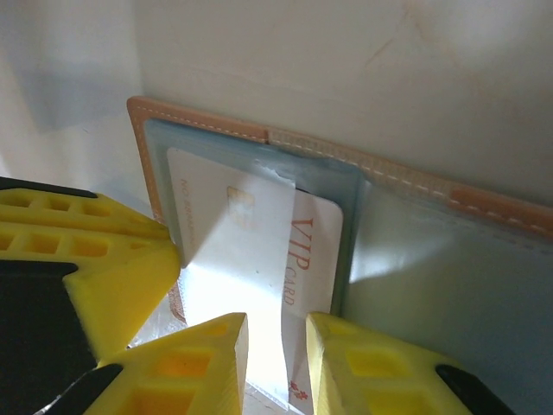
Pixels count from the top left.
With x counting up from the image's left edge, would assigning the whitish card at pixel (225, 259)'s x to the card lettered VIP at pixel (315, 233) by mistake give an x that is too large or too small?

Too small

To help a person at the camera spot the card lettered VIP at pixel (315, 233), should I tell them it's left or right of the whitish card at pixel (225, 259)?

Right

